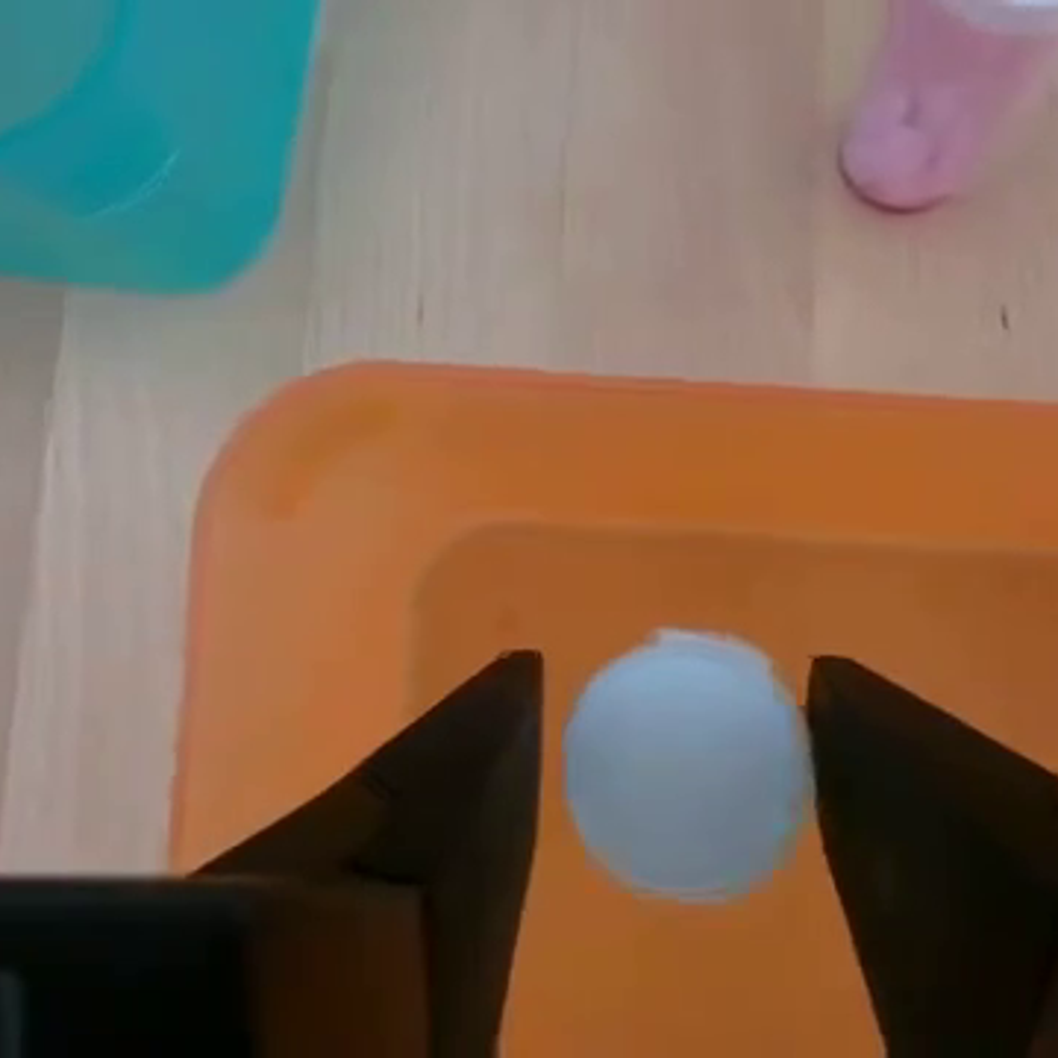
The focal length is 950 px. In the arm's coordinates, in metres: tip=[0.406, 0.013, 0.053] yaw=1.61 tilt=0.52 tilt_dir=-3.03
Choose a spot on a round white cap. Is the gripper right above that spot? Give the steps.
Round white cap: pixel (680, 768)
Where the gripper would land: (680, 704)
Error right in the image: about -0.001 m
Error up in the image: about -0.006 m
Image right, in the arm's axes = (cos(yaw), sin(yaw)) = (cos(1.61), sin(1.61)) = (-0.039, 0.999)
Image up, in the arm's axes = (-sin(yaw), cos(yaw)) = (-0.999, -0.039)
Move = error right * image right + error up * image up = -0.001 * (-0.039, 0.999) + (-0.006) * (-0.999, -0.039) = (0.006, -0.001) m
Target = tip + move = (0.406, 0.013) + (0.006, -0.001) = (0.412, 0.012) m
Distance to move = sqrt(0.006^2 + (-0.001)^2) = 0.006 m
Lined up (within 0.02 m)? 0.006 < 0.02, so yes
